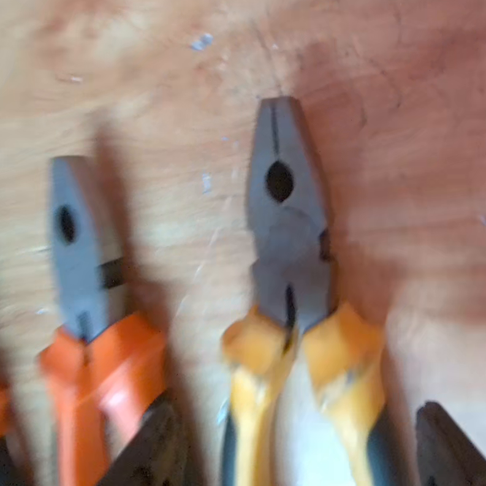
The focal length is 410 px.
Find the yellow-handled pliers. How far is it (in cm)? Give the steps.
Position in the image: (295, 312)
Opposite edges: (221, 342), (380, 329)
Apparent size = sqrt((380 - 221)^2 + (342 - 329)^2) = 160 px
Physical size ≈ 4.5 cm
Depth = focal length * physical size / apparent size = 410 * 4.5 / 160 = 11.5 cm
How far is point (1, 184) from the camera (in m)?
0.170
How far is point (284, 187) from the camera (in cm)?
11.4
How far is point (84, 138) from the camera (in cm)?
15.5
